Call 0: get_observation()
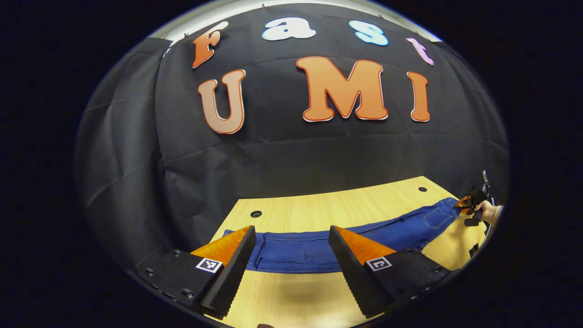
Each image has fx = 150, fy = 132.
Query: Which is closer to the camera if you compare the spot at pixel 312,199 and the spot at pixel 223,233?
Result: the spot at pixel 223,233
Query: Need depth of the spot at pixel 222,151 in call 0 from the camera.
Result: 65.2 cm
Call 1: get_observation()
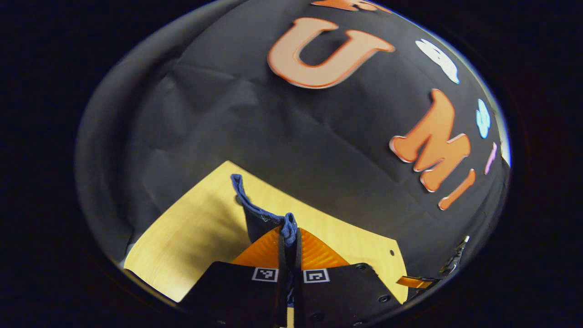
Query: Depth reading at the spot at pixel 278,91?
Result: 39.2 cm
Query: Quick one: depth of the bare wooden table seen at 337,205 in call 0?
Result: 63.1 cm
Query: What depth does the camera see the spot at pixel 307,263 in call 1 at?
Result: 7.6 cm
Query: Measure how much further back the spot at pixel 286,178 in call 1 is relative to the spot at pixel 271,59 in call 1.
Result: 22.7 cm
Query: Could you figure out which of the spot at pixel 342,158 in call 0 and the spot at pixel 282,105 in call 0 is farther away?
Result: the spot at pixel 342,158 in call 0
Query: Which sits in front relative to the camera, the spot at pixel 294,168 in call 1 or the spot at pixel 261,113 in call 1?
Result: the spot at pixel 261,113 in call 1
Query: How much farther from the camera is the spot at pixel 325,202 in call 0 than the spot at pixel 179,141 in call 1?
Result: 21.8 cm
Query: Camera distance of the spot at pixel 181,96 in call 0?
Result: 56.0 cm
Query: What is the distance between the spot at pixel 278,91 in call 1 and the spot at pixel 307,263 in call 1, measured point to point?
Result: 46.5 cm
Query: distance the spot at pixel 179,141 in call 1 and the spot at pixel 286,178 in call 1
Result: 47.3 cm
